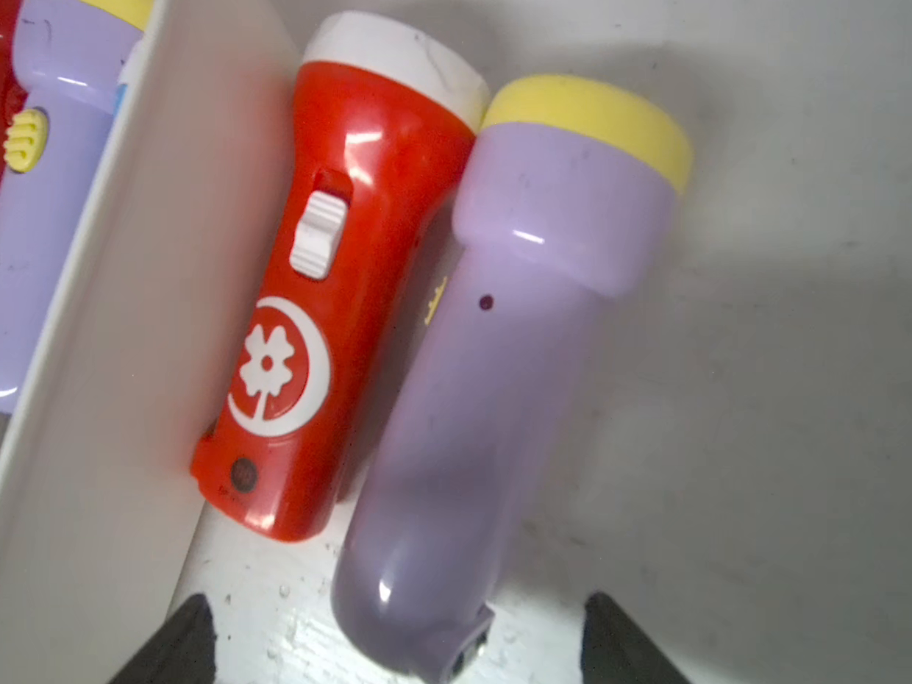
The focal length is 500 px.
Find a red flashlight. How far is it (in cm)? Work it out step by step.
Location: (390, 98)
Endpoints: (235, 518), (413, 29)
Size in pixels = √((413 − 235)² + (518 − 29)²) = 520 px
Physical size ≈ 11.2 cm
Distance from the camera = focal length × physical size ÷ size in pixels = 500 × 11.2 ÷ 520 = 10.8 cm
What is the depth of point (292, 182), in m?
0.125
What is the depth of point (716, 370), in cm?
11.9
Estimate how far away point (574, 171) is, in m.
0.092
